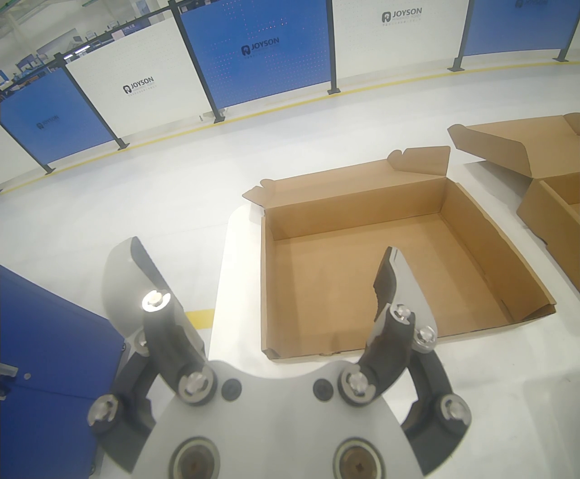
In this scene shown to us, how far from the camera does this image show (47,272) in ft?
5.704

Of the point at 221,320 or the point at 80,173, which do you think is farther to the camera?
the point at 80,173

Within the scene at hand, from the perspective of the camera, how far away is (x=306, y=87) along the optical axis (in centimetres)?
278.9

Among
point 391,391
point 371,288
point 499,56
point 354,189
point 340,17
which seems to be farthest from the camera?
point 499,56

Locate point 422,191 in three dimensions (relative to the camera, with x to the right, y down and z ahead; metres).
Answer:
(0.237, -0.079, 0.358)

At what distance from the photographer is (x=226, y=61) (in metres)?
2.490

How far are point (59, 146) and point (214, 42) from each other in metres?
3.001

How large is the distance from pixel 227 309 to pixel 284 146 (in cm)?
212.3

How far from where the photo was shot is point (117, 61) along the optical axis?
7.929 ft

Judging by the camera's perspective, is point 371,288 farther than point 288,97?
No

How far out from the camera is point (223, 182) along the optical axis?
2.020m

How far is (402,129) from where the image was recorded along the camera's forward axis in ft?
6.343

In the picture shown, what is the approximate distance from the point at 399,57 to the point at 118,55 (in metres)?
3.366

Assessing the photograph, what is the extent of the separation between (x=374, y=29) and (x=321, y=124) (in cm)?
123.3

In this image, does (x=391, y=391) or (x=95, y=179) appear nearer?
(x=391, y=391)

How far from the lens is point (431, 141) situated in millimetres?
1734

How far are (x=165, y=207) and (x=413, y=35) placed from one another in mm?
3293

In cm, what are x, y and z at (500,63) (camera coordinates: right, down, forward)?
(283.2, -226.4, 244.4)

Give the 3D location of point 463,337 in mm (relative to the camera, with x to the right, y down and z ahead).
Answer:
(225, 122, 255)

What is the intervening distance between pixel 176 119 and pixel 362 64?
8.505 ft

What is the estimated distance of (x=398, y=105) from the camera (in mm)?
2226

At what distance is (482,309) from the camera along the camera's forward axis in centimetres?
26.7

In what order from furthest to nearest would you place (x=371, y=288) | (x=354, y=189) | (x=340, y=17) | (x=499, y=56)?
1. (x=499, y=56)
2. (x=340, y=17)
3. (x=354, y=189)
4. (x=371, y=288)
